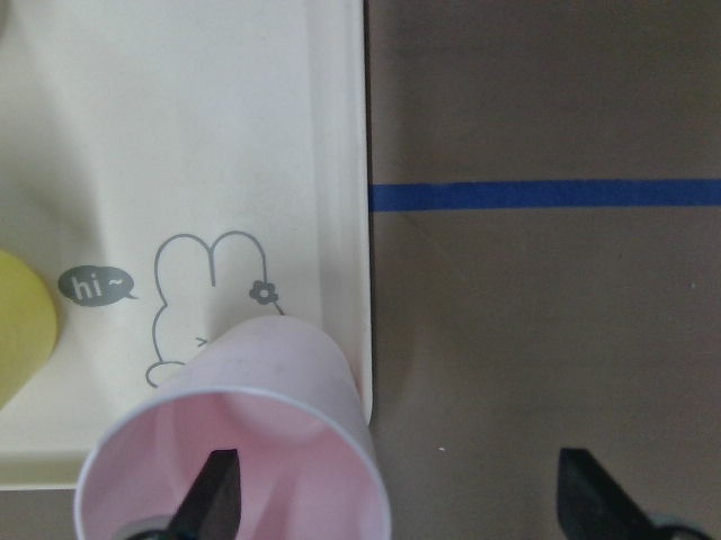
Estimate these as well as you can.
How far is point (577, 304) from me, looking through this camera? Answer in centimeters. Leave out the unit.
21
What distance is there between point (71, 488) and point (464, 396)? Answer in centimeters. Leave out the unit.
17
Quick check: how far is point (38, 271) from point (561, 21)? Answer in centimeters. Leave out the unit.
21
Point (464, 396) vs point (561, 21): is the first one nearer the camera?
No.
